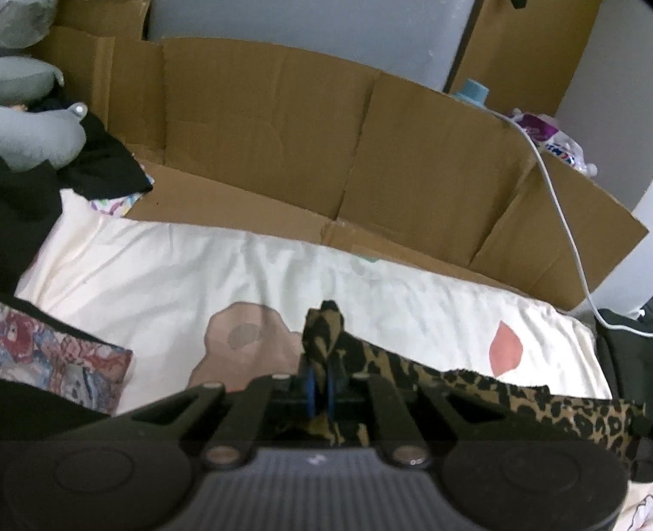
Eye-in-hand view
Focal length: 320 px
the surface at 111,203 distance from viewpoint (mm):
331
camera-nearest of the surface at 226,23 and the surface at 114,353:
surface at 114,353
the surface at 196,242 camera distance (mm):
334
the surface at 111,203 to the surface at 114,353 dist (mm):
227
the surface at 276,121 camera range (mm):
382
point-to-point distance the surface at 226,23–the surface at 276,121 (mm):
173
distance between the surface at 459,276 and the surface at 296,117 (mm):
312
